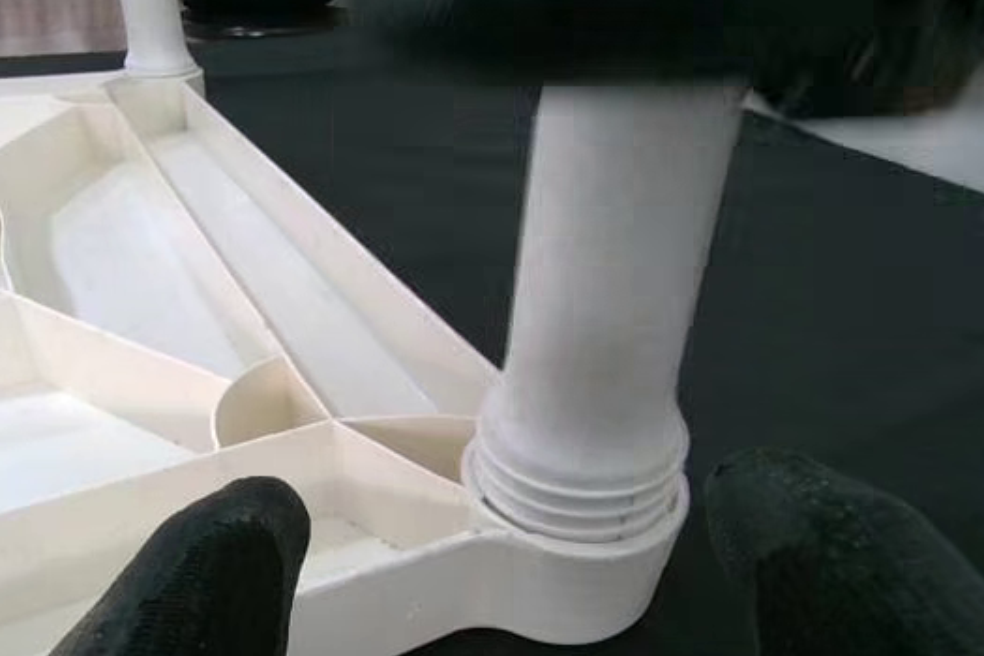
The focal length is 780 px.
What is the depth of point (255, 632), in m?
0.079
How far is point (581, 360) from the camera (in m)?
0.138
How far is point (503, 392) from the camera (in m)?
0.153
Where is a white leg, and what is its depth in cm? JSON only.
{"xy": [576, 454], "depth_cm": 14.3}
